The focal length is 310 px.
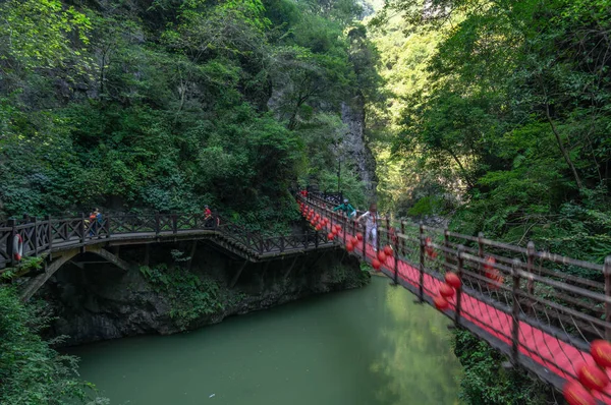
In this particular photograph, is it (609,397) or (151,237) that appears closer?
(609,397)

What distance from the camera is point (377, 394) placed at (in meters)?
8.12

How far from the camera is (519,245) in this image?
18.5 feet

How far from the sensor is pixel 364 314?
1337 centimetres

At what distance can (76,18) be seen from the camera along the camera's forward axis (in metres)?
8.33

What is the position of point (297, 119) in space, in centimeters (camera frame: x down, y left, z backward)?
(-457, 42, -1727)

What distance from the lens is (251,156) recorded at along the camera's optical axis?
43.5 feet

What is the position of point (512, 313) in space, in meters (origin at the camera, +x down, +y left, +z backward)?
(1.11, -2.06, -3.12)

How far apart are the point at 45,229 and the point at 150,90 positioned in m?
8.32

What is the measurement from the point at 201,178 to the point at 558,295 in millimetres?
12137

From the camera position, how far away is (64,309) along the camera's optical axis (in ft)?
31.9

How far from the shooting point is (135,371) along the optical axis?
8.76m

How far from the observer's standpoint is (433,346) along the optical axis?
1091 centimetres

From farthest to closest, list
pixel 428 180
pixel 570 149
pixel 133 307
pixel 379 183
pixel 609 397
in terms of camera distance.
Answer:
pixel 379 183
pixel 428 180
pixel 133 307
pixel 570 149
pixel 609 397

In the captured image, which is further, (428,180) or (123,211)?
(428,180)

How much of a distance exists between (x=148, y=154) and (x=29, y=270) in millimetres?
6578

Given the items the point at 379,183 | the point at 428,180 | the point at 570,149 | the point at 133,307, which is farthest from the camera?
the point at 379,183

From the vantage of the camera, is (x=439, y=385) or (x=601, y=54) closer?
(x=601, y=54)

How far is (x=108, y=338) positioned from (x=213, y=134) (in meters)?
8.38

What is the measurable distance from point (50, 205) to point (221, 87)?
8.99m

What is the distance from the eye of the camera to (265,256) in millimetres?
11594

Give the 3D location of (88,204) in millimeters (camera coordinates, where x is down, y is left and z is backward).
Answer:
(52, 7337, -10578)

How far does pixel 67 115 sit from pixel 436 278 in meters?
13.1
